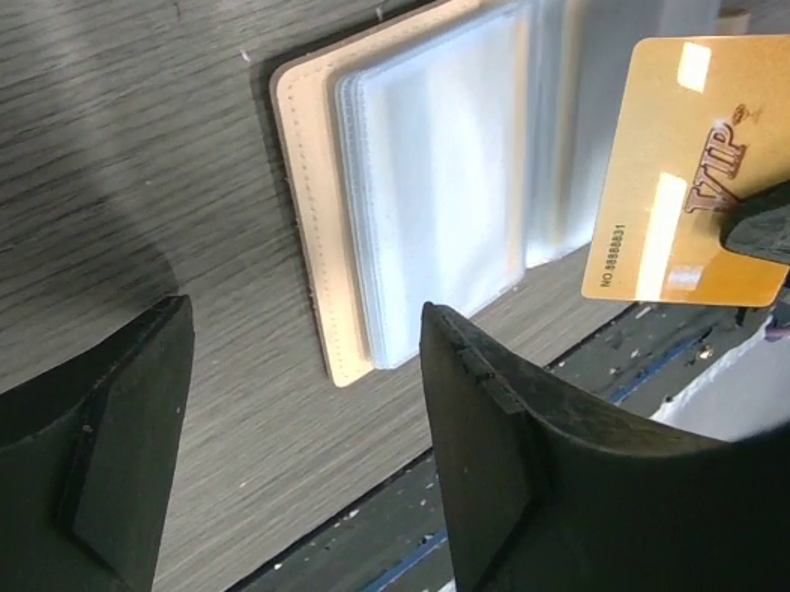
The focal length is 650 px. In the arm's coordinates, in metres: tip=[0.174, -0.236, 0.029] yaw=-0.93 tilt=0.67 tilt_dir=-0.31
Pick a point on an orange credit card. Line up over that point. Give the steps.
Orange credit card: at (747, 104)
Where the gripper would land: (260, 275)
Gap right in the picture ~ 0.105 m
Gap up in the picture ~ 0.041 m
Picture right, in the arm's axes = (cos(yaw), sin(yaw)) = (cos(-0.93), sin(-0.93)) = (0.598, -0.802)
Picture up, in the arm's axes = (-sin(yaw), cos(yaw)) = (0.802, 0.598)
Move = gap right * picture right + gap up * picture up = 0.105 * (0.598, -0.802) + 0.041 * (0.802, 0.598) = (0.096, -0.060) m
Target = tip + move = (0.174, -0.236) + (0.096, -0.060) = (0.270, -0.296) m
Length of the move = sqrt(0.096**2 + (-0.060)**2) = 0.113 m
Lined up to begin with (within 0.02 m)? 0.113 >= 0.02, so no
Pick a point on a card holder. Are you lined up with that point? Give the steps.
Card holder: at (433, 104)
Where the gripper would land: (260, 275)
Gap right in the picture ~ 0.044 m
Gap up in the picture ~ 0.039 m
Picture right, in the arm's axes = (cos(yaw), sin(yaw)) = (cos(-0.93), sin(-0.93)) = (0.598, -0.802)
Picture up, in the arm's axes = (-sin(yaw), cos(yaw)) = (0.802, 0.598)
Move = gap right * picture right + gap up * picture up = 0.044 * (0.598, -0.802) + 0.039 * (0.802, 0.598) = (0.058, -0.012) m
Target = tip + move = (0.174, -0.236) + (0.058, -0.012) = (0.232, -0.248) m
Length of the move = sqrt(0.058**2 + (-0.012)**2) = 0.059 m
Lined up (within 0.02 m)? 0.059 >= 0.02, so no
